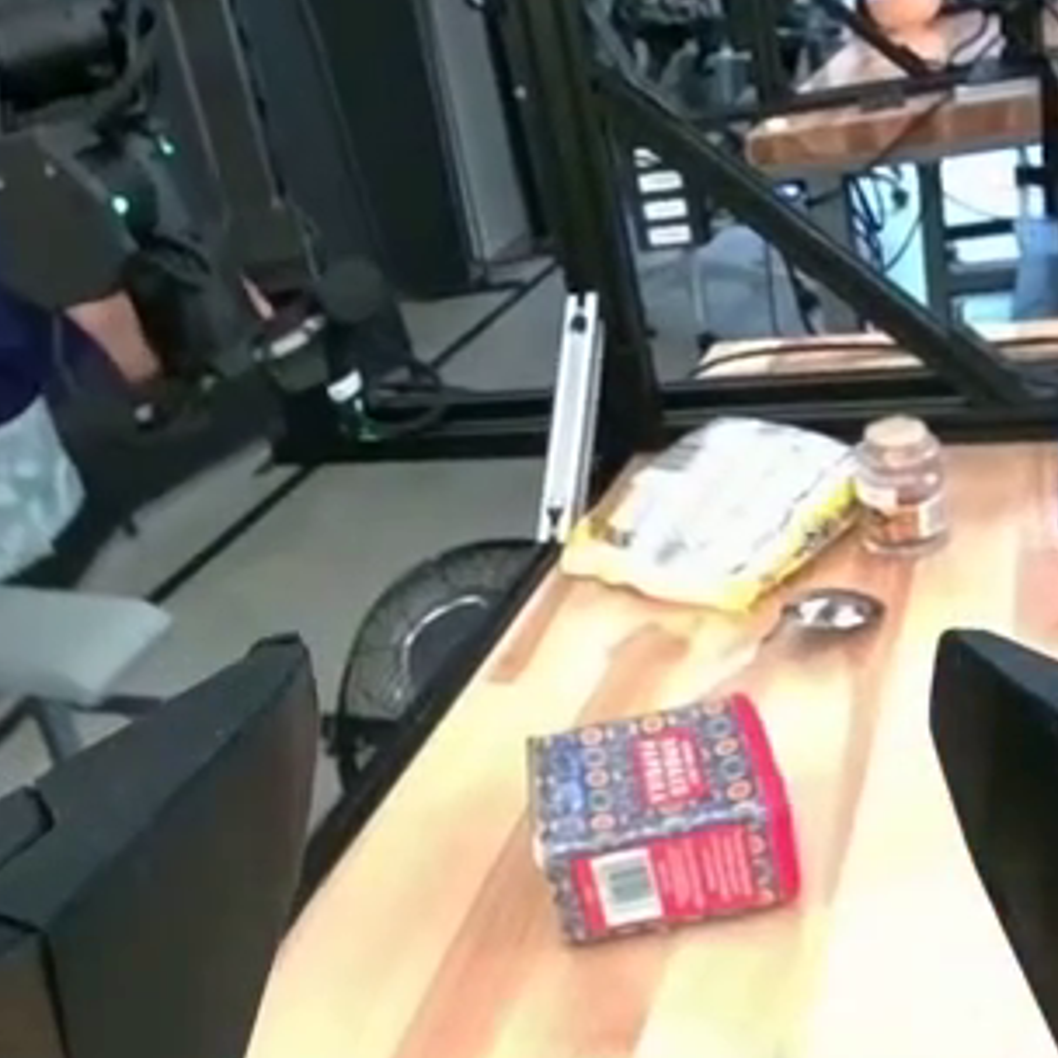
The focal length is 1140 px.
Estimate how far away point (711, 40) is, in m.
1.989
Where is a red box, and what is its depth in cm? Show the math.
Pixel: (656, 823)
Edge pixels: (533, 845), (785, 795)
Size in pixels = √((785 − 533)² + (845 − 795)²) = 257 px
Actual size ≈ 8.0 cm
Depth = focal length × actual size ÷ size in pixels = 1140 × 8.0 ÷ 257 = 35.5 cm
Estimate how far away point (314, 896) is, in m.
0.422
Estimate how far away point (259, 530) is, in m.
2.983
